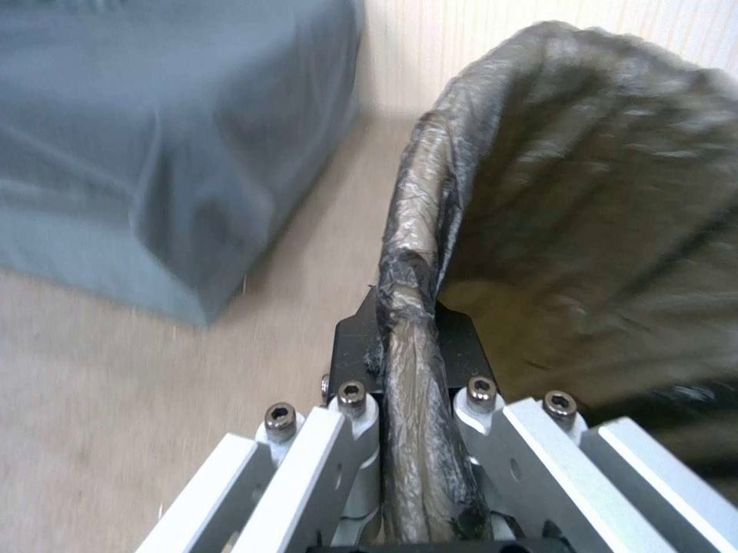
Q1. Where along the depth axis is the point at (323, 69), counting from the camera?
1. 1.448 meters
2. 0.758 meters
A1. 2

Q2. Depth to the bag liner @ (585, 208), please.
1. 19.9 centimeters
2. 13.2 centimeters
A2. 1

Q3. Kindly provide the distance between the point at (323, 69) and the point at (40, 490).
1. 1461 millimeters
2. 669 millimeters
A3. 2

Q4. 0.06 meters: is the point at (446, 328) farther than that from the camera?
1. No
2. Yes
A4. 2

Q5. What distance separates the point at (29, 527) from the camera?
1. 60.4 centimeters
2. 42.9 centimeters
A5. 2

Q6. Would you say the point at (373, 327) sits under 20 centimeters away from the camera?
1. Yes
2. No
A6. 1

